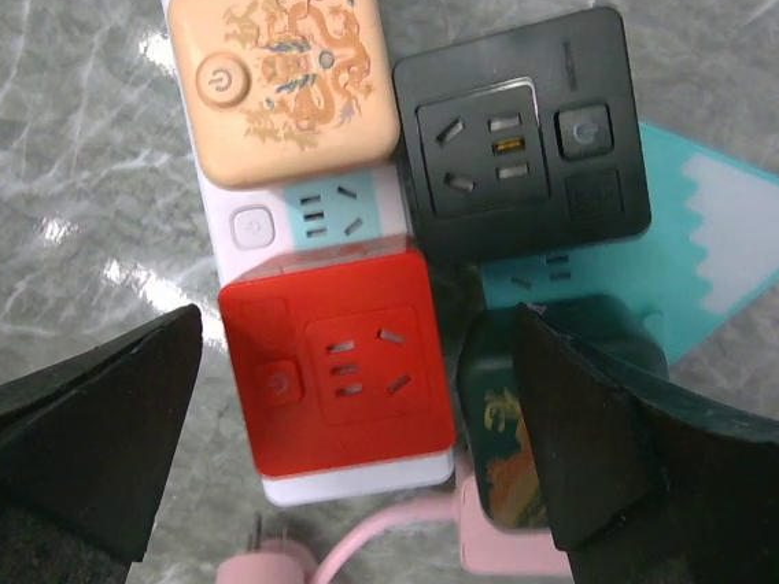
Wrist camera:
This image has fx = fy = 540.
> Would the gripper's fingertips need to travel more than 45 mm in a straight line to reach the white power strip at (236, 257)?
1: Yes
2: No
1
> Is the peach cube at (283, 63) positioned on the right or on the left of the black cube at (520, 132), as seen in the image?
1: right
2: left
2
> with the red cube plug at (338, 362) as reference, is the black cube at (520, 132) up or down in the image
1: down
2: up
2
> Would reaching the dark green plug at (513, 435) require the gripper fingertips to move farther than 40 mm in a straight line?
1: No
2: Yes
2
> What horizontal direction, left or right, takes the black cube at (520, 132) to the red cube plug at (338, 362) in this picture?
1: right
2: left
2
> Which way, up or down in the image, would the dark green plug at (513, 435) have to slide to end up at the peach cube at (283, 63)?
1: down
2: up
2
> Relative to the white power strip at (236, 257), is the peach cube at (283, 63) farther from or closer to the camera?
1: farther
2: closer
2
